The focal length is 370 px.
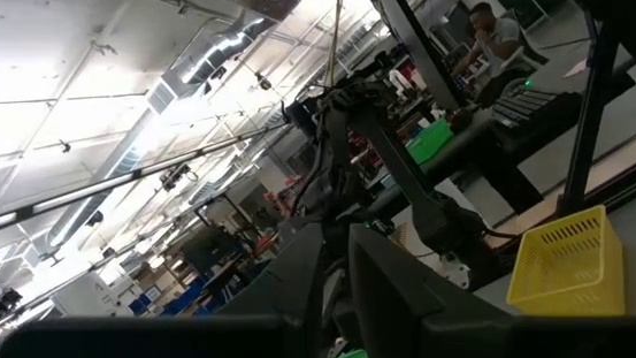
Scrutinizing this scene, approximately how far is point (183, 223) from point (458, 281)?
14.641 ft

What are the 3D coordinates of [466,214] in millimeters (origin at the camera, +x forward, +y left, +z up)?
(629, -246, -59)

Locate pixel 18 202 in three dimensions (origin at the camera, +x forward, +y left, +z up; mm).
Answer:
(3591, 3014, -233)

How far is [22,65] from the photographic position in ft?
7.955

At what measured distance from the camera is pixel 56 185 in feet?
12.599

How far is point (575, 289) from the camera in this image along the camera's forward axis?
416 mm

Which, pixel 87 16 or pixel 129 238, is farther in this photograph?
pixel 129 238

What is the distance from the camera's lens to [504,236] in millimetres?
656

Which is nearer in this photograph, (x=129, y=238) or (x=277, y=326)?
(x=277, y=326)

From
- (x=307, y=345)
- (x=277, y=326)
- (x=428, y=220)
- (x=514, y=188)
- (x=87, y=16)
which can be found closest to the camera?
(x=277, y=326)

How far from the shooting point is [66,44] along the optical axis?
2.548 meters

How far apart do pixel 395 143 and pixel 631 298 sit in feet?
1.199

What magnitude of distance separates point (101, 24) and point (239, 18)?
4.120 ft

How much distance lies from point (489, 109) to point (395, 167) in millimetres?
639

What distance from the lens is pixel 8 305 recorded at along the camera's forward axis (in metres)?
4.174

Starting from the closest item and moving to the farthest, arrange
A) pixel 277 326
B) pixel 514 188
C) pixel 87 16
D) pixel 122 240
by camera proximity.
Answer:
pixel 277 326, pixel 514 188, pixel 87 16, pixel 122 240

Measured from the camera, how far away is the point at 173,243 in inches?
183.00

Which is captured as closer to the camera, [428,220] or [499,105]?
[428,220]

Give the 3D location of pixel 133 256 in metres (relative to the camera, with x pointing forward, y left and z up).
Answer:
(4.560, 2.306, -0.966)

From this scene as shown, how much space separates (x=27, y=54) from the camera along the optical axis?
2.381 meters

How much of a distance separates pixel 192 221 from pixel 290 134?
168.8cm

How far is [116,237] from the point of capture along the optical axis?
4572mm

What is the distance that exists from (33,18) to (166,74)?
1248 mm
